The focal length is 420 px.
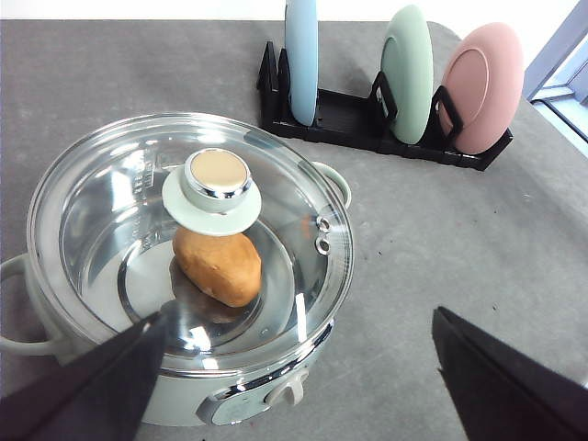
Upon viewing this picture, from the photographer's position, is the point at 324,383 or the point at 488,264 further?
the point at 488,264

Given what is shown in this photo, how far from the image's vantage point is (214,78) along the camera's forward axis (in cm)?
67.7

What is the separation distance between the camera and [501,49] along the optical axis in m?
0.580

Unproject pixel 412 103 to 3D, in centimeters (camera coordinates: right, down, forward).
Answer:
(15.2, -16.7, 60.0)

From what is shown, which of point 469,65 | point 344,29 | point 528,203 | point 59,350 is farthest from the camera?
point 344,29

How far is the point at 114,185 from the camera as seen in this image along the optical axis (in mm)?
365

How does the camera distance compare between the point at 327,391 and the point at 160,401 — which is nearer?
the point at 160,401

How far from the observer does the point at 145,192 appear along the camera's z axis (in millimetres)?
403

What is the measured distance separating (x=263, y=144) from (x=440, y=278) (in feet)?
1.009

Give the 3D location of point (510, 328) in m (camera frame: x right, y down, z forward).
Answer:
(0.264, 0.141, 0.543)

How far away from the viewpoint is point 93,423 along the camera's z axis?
0.087 meters

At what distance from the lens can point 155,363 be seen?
11.5 cm

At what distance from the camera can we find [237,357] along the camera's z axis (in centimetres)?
28.0

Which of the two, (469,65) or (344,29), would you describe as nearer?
(469,65)

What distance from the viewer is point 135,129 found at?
361 mm

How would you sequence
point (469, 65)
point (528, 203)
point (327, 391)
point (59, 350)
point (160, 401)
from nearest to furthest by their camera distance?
point (59, 350) → point (160, 401) → point (327, 391) → point (469, 65) → point (528, 203)

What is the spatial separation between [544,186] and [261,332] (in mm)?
636

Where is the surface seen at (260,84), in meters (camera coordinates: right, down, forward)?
(-0.074, -0.223, 0.687)

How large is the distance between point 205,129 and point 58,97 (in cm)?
28.4

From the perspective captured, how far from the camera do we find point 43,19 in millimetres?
638

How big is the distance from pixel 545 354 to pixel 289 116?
47.3 cm

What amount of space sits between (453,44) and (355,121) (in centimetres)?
50.9

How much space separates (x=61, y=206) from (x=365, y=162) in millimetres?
456
